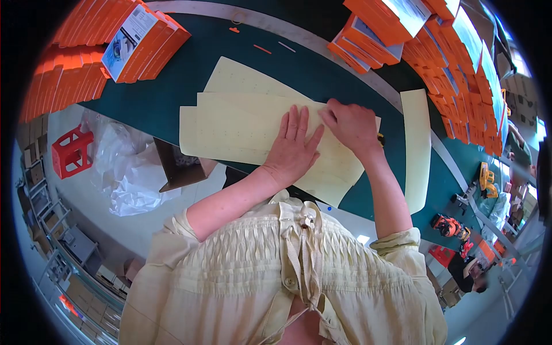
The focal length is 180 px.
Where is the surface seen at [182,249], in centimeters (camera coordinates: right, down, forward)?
(-13.0, 8.9, 19.1)

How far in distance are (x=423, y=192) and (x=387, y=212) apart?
1.124 feet

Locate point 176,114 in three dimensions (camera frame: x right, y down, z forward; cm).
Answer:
(-23.0, -14.5, 31.2)

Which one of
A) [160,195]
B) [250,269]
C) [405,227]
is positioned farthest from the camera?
[160,195]

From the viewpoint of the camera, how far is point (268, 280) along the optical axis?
0.153 metres

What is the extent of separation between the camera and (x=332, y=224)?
221 mm

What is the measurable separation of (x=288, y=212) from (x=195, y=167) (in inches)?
34.74

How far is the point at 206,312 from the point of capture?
118mm

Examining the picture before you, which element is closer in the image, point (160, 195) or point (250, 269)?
point (250, 269)

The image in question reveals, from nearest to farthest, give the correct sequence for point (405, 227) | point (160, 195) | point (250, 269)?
point (250, 269)
point (405, 227)
point (160, 195)

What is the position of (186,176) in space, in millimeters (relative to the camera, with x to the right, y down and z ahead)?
(-543, -26, 887)

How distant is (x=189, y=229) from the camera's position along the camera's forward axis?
0.236 m

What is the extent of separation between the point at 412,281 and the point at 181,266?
252 mm

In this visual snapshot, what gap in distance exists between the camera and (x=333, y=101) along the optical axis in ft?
0.972

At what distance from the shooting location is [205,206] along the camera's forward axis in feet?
0.900

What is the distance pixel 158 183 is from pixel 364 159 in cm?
107.7

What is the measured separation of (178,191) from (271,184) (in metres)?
1.213

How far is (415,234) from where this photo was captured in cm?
23.6

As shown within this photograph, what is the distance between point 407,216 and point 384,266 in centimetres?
15.8

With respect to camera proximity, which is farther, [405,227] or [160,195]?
[160,195]

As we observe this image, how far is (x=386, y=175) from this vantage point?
10.37 inches

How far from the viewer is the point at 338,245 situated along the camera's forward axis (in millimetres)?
184
